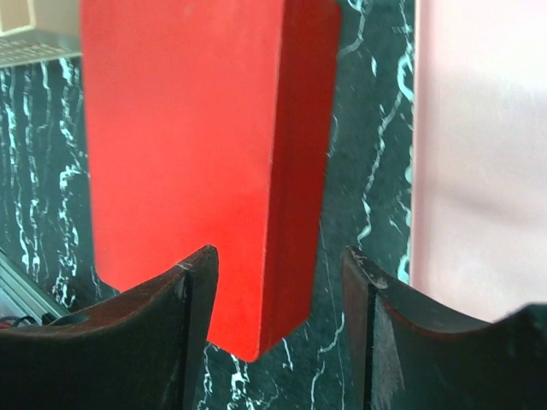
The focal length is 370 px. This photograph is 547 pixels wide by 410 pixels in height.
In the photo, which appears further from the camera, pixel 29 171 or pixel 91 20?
pixel 29 171

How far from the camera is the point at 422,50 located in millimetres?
214

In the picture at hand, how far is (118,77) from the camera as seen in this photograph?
0.29 m

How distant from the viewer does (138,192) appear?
0.967ft

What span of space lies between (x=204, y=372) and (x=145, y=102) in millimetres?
284

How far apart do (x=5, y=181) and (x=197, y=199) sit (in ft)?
1.75

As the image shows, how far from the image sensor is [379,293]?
0.09 m

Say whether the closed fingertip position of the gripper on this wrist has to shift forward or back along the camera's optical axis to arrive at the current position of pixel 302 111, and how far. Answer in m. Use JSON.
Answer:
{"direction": "forward", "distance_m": 0.079}

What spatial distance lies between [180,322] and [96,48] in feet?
0.90

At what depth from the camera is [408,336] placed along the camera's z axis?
0.06 metres

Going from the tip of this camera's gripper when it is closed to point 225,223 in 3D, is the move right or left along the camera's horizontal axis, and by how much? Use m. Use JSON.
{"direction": "left", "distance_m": 0.033}

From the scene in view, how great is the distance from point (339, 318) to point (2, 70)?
59.0cm

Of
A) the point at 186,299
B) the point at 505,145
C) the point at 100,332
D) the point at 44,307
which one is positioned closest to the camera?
the point at 100,332

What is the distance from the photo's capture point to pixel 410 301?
8.4cm

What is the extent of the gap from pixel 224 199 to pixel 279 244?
46 millimetres

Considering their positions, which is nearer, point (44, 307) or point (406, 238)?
point (406, 238)

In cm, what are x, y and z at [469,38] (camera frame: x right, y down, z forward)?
(10.9, -9.3, 19.9)

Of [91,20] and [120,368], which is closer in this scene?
[120,368]

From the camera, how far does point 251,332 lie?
9.76 inches

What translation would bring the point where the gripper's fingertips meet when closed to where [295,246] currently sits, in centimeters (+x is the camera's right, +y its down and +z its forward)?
(1.4, 1.0, 10.8)

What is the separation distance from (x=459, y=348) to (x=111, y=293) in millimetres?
508

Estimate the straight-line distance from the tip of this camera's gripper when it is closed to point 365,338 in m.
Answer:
0.06

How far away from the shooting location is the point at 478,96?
0.20 m

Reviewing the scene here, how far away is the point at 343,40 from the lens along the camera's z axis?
0.25 m

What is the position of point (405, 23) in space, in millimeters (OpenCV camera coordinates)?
(80, -110, 220)

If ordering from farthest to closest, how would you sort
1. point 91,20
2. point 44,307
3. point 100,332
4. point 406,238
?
point 44,307 > point 91,20 > point 406,238 > point 100,332

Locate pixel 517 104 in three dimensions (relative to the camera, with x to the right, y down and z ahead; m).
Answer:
(0.131, -0.054, 0.190)
